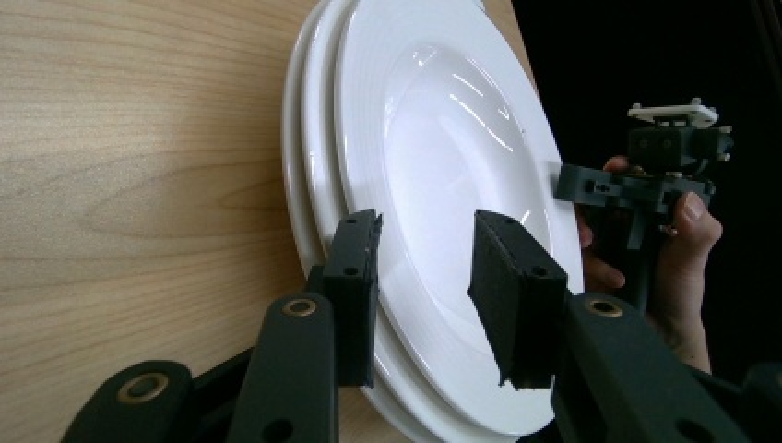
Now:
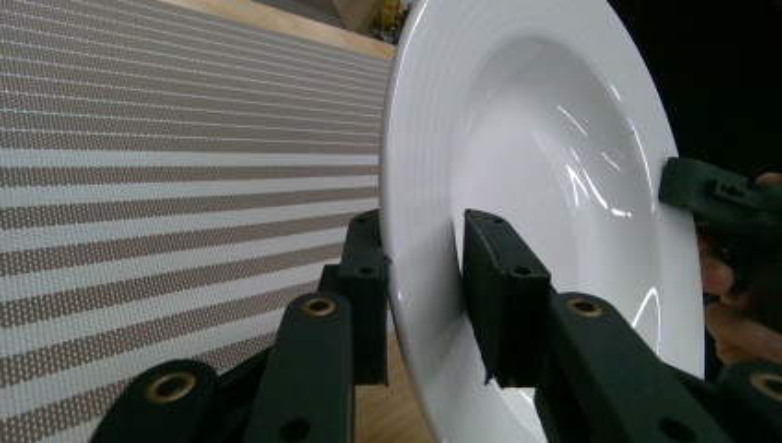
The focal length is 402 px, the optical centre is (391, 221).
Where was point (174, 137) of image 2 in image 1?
out of view
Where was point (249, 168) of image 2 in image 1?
out of view
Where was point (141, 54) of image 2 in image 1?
out of view
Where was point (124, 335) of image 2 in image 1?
out of view
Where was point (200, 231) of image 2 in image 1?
out of view
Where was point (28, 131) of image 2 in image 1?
out of view
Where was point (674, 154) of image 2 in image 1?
moved
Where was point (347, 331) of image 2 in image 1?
on the gripper
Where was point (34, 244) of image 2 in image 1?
out of view
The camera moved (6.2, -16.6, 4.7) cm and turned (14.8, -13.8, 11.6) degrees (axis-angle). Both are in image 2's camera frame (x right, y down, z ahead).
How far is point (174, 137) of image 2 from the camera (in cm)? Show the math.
Match in image 1: out of view, so can't triangulate
Estimated depth ≈ 25.3 cm
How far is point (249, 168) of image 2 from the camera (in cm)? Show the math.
Match in image 1: out of view, so can't triangulate
Estimated depth ≈ 27.6 cm
